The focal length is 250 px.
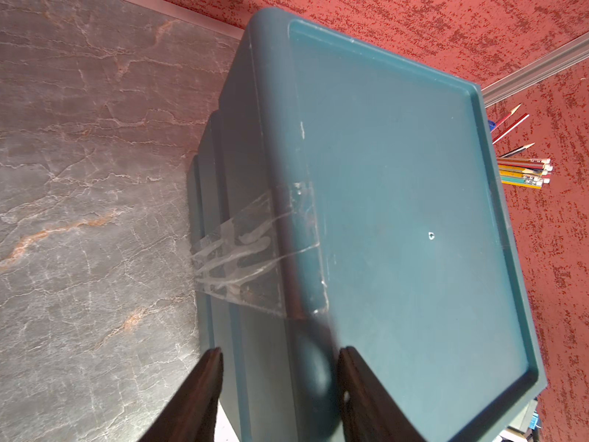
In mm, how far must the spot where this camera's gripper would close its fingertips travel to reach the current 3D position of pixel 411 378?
65

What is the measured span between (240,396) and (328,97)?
0.150m

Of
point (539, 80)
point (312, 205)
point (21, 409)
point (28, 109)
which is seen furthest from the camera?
point (539, 80)

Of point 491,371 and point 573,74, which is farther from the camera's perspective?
point 573,74

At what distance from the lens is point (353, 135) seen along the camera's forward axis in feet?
0.413

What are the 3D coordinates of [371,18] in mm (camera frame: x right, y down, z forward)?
(122, -304, 403)

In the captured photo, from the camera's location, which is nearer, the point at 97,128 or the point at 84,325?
the point at 84,325

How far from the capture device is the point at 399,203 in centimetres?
13.5

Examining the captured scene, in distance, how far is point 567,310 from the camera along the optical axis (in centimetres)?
55.3

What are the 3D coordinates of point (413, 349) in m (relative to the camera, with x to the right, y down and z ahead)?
(0.056, 0.057, 0.121)

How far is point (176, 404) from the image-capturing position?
0.215ft

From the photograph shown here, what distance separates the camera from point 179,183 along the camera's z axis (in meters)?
0.286

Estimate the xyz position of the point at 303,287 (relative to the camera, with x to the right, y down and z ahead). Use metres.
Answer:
(0.003, 0.022, 0.087)

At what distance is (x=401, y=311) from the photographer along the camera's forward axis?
12.0cm

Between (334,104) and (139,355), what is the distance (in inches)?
10.98

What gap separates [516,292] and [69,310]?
366 millimetres

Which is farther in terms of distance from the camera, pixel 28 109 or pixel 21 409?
pixel 28 109

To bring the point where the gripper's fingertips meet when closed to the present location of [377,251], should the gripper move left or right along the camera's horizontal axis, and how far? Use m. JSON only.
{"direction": "right", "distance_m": 0.044}

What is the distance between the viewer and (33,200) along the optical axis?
21.7 centimetres

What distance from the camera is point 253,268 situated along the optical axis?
0.362 ft

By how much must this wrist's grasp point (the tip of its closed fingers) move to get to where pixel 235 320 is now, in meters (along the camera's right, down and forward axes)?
(-0.028, 0.002, 0.042)

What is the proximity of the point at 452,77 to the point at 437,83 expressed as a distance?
0.016 metres

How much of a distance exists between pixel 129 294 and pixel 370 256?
0.248 meters

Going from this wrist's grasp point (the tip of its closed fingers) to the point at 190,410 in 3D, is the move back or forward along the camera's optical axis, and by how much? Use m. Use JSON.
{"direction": "back", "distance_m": 0.031}

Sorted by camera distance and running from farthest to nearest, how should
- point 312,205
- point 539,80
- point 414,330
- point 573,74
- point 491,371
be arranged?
1. point 539,80
2. point 573,74
3. point 491,371
4. point 414,330
5. point 312,205

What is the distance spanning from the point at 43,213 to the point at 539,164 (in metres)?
0.622

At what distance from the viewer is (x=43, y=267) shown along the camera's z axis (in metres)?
0.214
